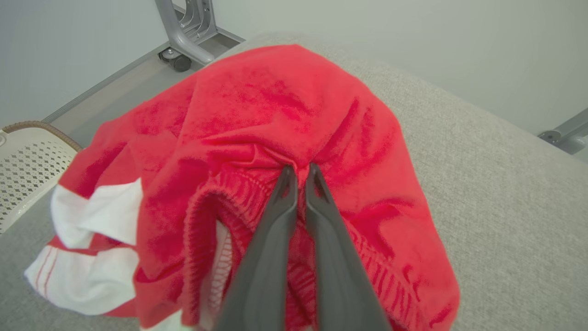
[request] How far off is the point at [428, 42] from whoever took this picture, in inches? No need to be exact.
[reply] approx. 19 inches
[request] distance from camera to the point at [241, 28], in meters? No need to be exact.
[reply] approx. 0.72 meters
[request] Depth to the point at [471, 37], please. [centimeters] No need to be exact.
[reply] approx. 43 centimeters
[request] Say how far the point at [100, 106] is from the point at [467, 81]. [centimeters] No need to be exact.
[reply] approx. 101 centimeters
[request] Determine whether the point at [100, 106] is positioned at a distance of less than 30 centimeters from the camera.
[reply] nope
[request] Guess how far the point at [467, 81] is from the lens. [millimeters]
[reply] approx. 487 millimeters
